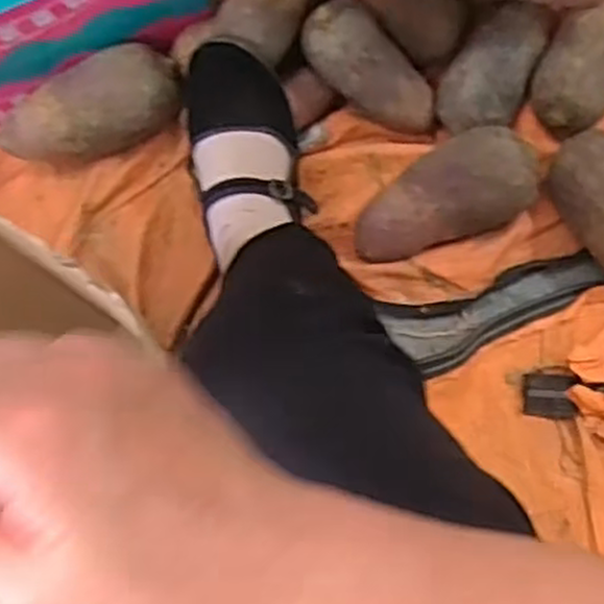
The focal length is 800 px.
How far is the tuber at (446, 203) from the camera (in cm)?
70.3
